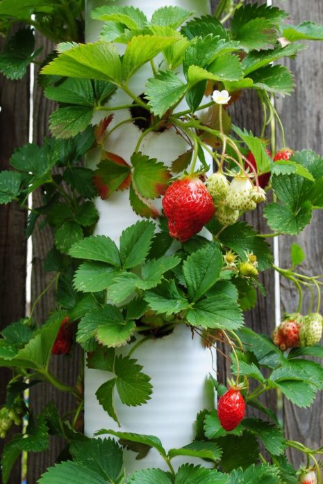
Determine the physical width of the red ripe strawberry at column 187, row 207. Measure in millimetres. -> 32
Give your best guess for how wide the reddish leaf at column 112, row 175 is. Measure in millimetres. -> 31
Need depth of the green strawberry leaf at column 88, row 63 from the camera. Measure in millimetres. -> 623
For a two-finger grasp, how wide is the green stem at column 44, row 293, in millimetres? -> 2
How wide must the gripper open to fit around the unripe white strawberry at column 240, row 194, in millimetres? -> 21
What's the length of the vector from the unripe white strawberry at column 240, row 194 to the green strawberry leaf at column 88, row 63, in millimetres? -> 124
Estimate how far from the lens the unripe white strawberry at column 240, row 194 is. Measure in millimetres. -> 623
